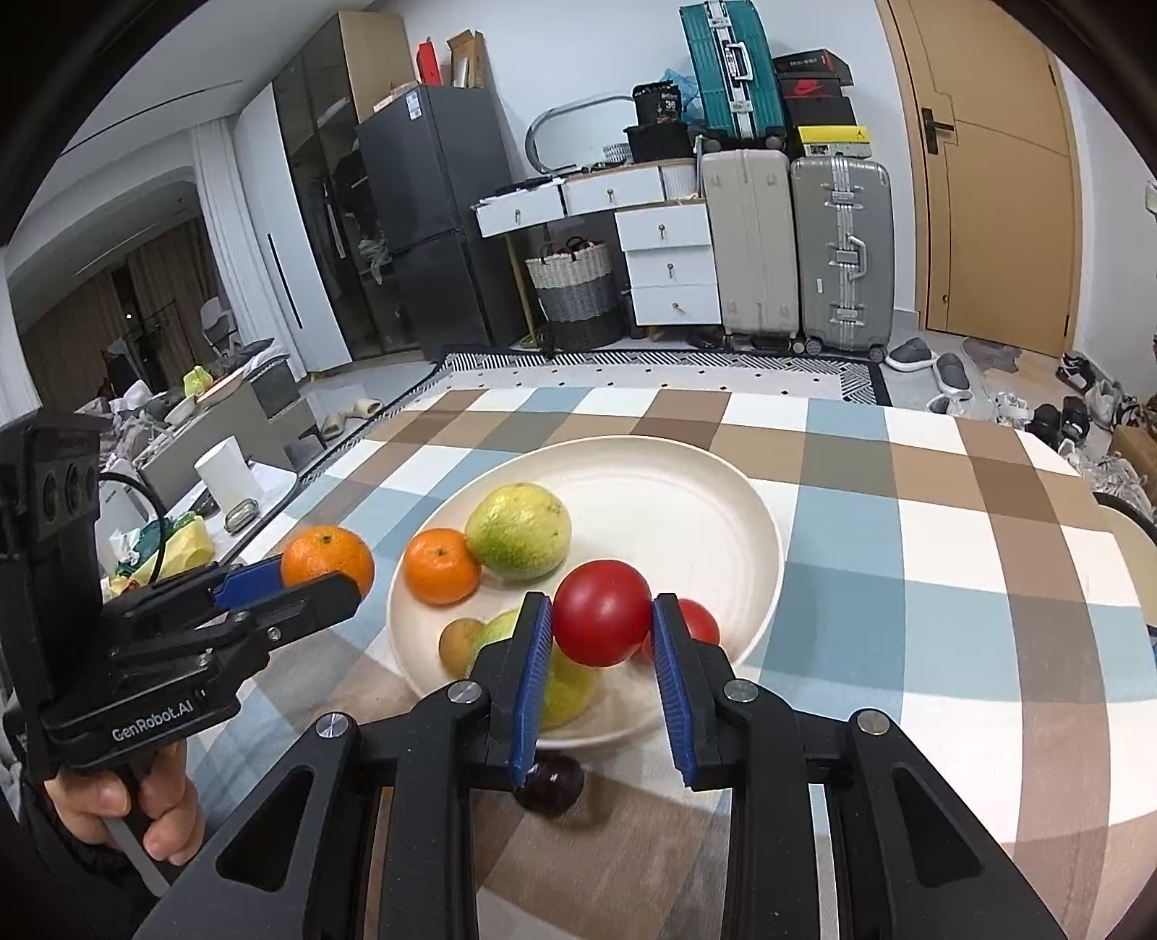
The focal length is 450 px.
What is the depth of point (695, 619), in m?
0.16
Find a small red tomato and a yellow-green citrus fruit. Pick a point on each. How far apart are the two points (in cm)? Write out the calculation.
Small red tomato: pixel (602, 612), depth ≈ 11.4 cm
Yellow-green citrus fruit: pixel (518, 530), depth ≈ 20.2 cm
Difference across the image ≈ 4.1 cm
Depth difference = 20.2 − 11.4 = 8.8 cm
Distance = √(difference across the image² + depth difference²) = √(4.1² + 8.8²) = 9.7 cm
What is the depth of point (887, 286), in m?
1.12
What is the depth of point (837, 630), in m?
0.17
